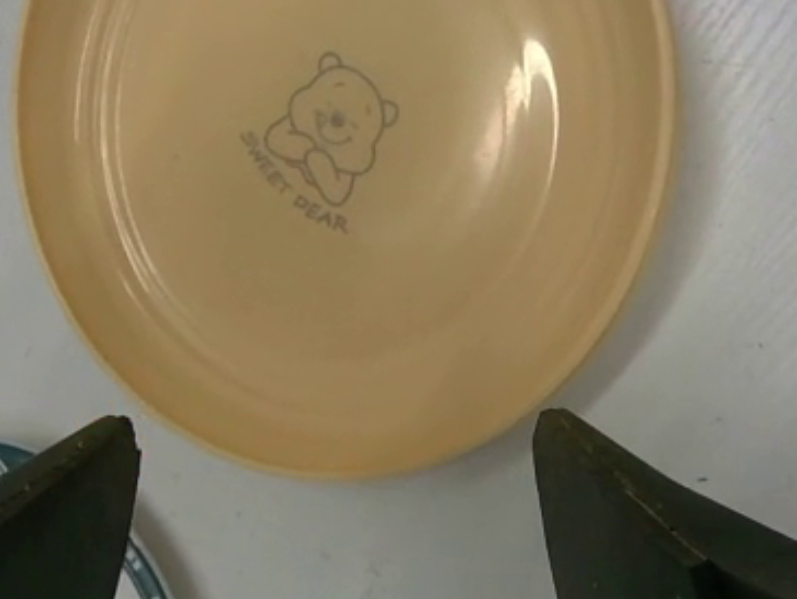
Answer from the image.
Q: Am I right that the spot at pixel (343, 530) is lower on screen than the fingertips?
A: Yes
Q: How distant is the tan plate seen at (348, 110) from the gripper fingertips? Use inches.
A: Approximately 5.0 in
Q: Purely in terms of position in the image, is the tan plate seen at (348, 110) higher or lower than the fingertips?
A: Higher
